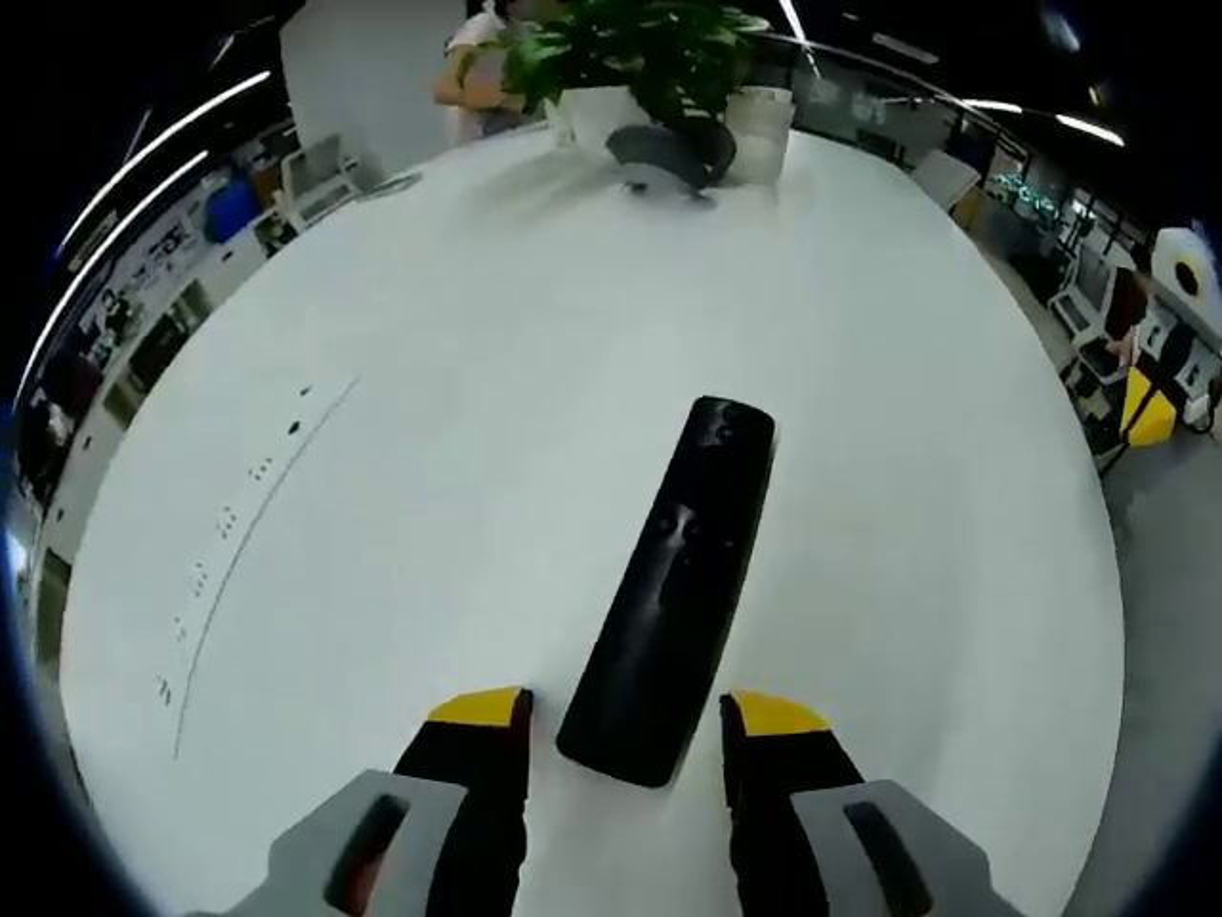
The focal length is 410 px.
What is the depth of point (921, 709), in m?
0.116
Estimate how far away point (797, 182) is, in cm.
41.3
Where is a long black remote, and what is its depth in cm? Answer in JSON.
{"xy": [646, 679], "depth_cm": 11.9}
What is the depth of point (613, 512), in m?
0.162
